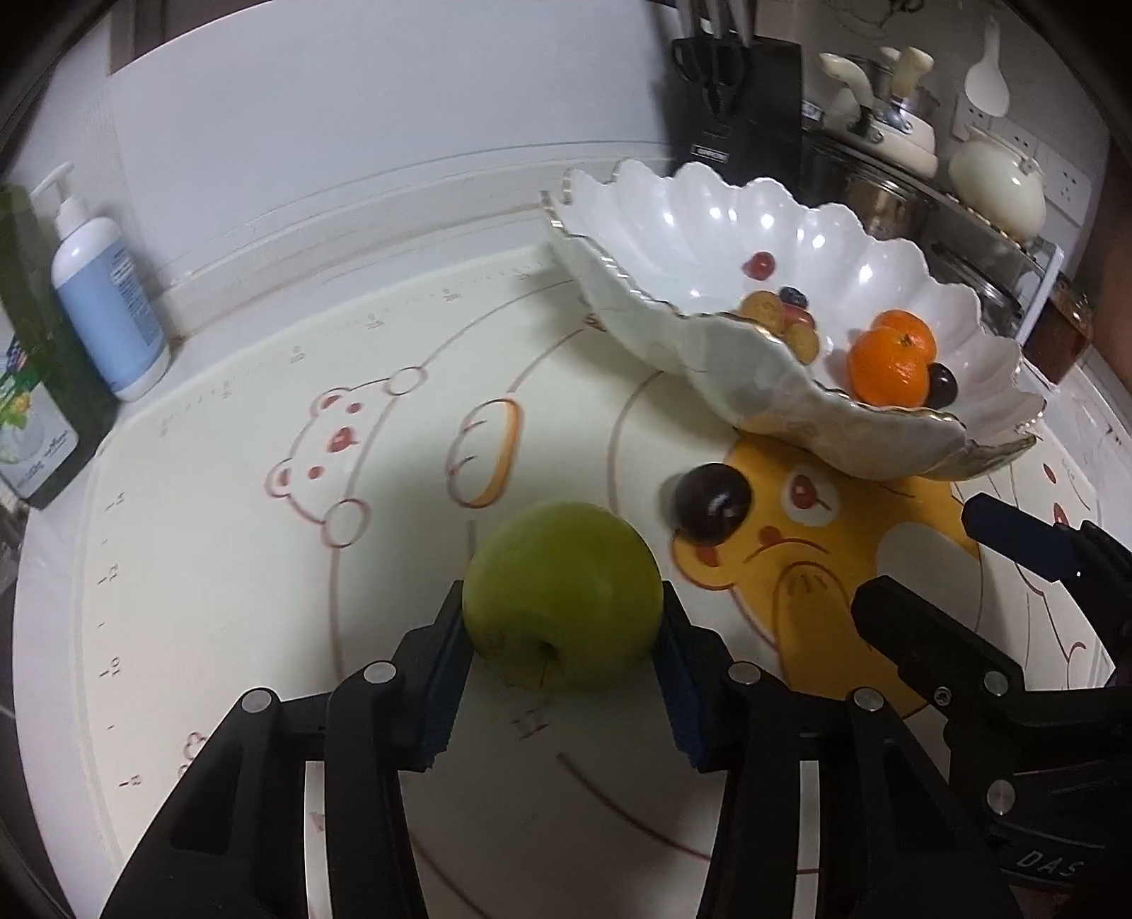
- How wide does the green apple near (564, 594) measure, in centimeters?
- About 4.5 cm.
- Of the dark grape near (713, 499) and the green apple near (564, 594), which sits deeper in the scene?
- The dark grape.
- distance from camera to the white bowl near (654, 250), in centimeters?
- About 24.8 cm.
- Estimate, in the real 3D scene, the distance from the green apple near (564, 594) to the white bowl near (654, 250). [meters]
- About 0.243 m.
